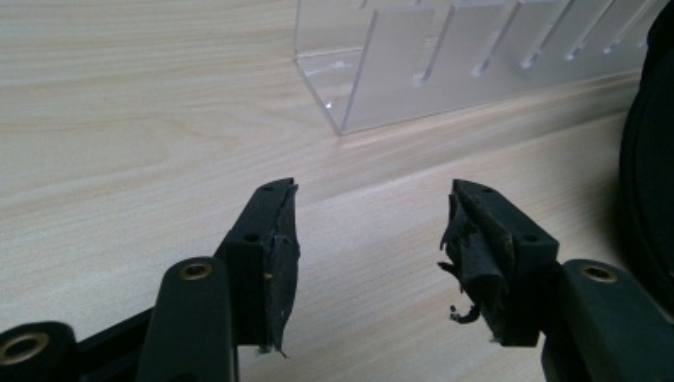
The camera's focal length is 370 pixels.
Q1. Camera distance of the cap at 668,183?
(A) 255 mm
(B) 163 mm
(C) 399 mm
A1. (B)

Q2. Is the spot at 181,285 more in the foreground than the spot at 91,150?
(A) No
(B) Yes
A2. (B)

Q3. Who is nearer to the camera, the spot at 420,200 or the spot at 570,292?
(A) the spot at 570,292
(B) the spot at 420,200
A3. (A)

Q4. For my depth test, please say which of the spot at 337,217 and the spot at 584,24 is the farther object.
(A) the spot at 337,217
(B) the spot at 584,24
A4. (B)

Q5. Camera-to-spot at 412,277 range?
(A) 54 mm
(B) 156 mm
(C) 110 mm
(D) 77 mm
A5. (B)

